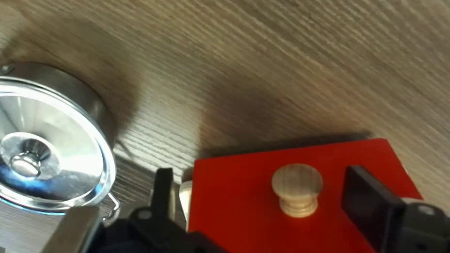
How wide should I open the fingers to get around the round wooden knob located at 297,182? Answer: ~2.2 cm
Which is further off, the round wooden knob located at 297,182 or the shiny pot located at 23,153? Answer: the shiny pot
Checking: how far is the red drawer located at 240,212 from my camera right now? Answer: ~18.6 cm
